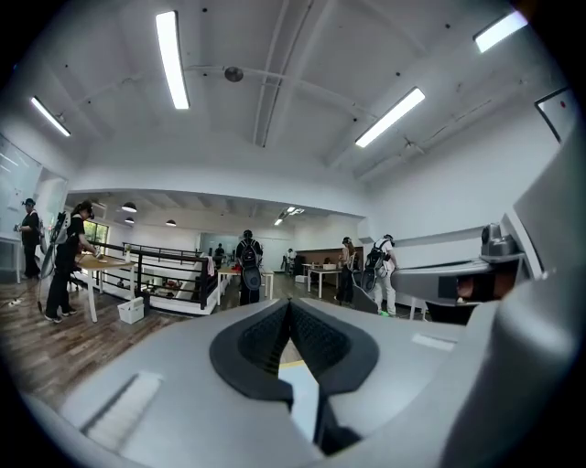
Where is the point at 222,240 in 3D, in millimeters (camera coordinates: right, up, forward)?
(-2852, -349, 5403)

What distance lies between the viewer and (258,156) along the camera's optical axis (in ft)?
8.879

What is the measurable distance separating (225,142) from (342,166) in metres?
2.931

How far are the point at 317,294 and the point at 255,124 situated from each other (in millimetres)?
4573

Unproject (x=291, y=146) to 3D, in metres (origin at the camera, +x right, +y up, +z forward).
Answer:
(0.026, 2.021, 2.933)

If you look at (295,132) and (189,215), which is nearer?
(295,132)

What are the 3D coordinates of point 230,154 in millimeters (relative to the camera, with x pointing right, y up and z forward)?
(-1252, 1620, 2519)

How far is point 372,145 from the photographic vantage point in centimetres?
248.0

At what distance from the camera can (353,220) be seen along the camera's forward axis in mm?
4328

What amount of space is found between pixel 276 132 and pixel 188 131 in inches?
79.64

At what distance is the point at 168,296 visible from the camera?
6.329ft

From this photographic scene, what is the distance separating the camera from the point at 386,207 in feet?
9.794

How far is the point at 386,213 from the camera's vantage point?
9.789 ft

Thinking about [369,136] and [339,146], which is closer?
[369,136]

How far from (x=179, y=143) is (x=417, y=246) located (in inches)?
217.07

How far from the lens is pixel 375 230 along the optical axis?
10.657 feet

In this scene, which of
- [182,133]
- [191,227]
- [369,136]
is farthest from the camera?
[191,227]

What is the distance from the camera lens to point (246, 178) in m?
2.561

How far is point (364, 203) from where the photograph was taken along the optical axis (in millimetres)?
3447

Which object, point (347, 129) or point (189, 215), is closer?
point (347, 129)

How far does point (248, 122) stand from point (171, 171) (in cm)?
181.2

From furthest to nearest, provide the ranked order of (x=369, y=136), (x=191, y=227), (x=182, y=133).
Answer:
(x=191, y=227) > (x=182, y=133) > (x=369, y=136)

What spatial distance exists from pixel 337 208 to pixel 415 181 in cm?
188.8
